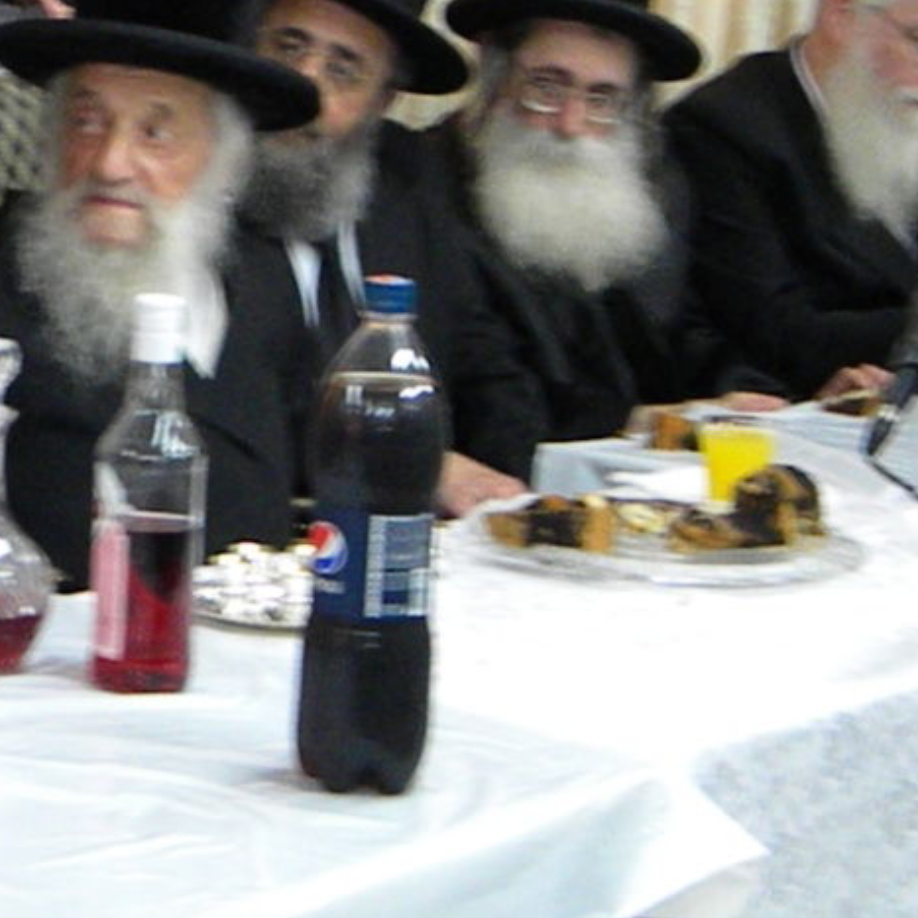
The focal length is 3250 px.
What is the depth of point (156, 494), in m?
2.321
